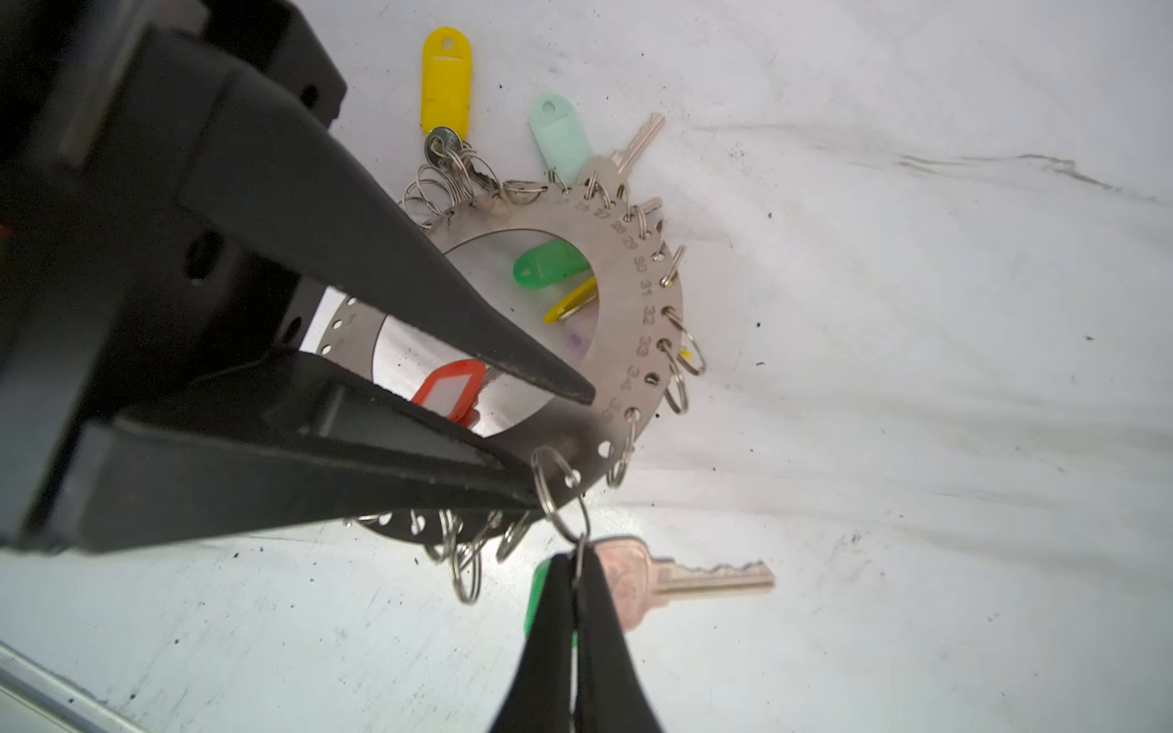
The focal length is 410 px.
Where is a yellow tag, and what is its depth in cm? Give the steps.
Pixel: (446, 47)
Edge pixels: (422, 82), (470, 83)
Span in the image = sqrt((470 - 422)**2 + (83 - 82)**2) = 48 px
True span ~ 2.2 cm
Depth = focal length * true span / span in the image = 410 * 2.2 / 48 = 18.8 cm
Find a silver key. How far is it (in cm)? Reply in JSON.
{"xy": [645, 581], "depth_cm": 9.2}
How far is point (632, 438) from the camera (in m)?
0.112
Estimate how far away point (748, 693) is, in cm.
21.9
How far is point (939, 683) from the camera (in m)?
0.225
